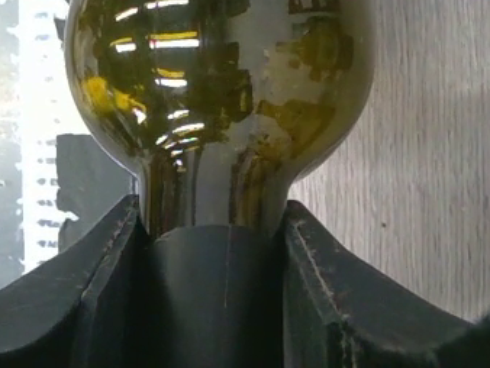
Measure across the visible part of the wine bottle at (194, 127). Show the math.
Real size ~ 5.8 cm
Edge pixels: (89, 127), (351, 127)
Apparent size = 351 - 89 = 262 px
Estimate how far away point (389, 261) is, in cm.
27.0
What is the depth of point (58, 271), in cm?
9.7
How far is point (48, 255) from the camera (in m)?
0.331
